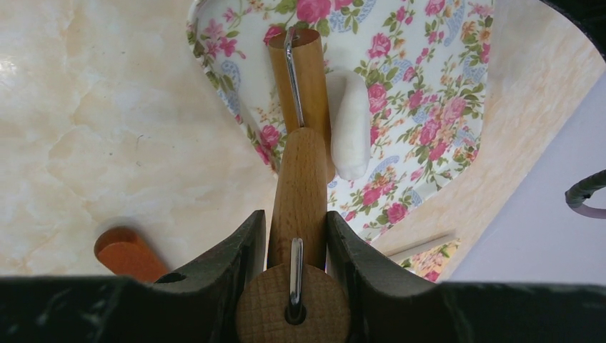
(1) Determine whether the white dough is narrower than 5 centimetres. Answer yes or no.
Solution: yes
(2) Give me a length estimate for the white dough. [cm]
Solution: 7.2 centimetres
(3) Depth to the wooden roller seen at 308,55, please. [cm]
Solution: 16.4 centimetres
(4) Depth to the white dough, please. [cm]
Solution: 19.2 centimetres
